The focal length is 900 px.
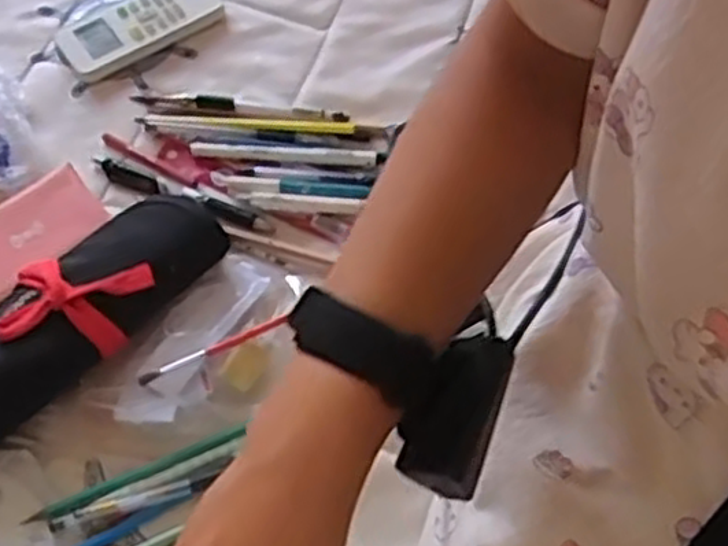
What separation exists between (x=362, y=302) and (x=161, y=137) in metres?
0.355

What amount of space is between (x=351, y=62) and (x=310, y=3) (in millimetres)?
77

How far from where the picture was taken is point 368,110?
696 millimetres

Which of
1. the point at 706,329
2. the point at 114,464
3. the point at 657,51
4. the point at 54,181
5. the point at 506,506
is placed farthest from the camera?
the point at 54,181

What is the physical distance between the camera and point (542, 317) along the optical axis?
0.452m

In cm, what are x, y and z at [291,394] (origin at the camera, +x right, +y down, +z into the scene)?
(-2.9, 4.9, 36.7)

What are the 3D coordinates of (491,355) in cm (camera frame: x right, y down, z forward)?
(5.7, 3.7, 40.3)

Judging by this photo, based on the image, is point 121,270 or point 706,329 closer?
point 706,329

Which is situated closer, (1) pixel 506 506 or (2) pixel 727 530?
(2) pixel 727 530

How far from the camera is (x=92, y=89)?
0.707m

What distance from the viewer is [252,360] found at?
0.591m

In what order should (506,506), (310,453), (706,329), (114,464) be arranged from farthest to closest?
(114,464) → (506,506) → (310,453) → (706,329)

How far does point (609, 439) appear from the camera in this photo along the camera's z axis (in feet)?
1.422

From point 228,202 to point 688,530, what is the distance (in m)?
0.391

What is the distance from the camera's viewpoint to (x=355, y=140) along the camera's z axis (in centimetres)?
67.5

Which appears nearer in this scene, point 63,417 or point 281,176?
point 63,417

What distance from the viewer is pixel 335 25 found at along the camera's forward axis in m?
0.736

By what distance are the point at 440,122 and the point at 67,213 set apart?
355 millimetres

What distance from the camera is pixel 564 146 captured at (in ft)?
1.270

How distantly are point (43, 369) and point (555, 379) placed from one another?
12.17 inches

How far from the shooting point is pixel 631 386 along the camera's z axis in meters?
0.414

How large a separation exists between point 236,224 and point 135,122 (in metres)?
0.117

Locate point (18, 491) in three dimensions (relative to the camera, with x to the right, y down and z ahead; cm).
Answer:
(-20.7, 13.1, 54.9)
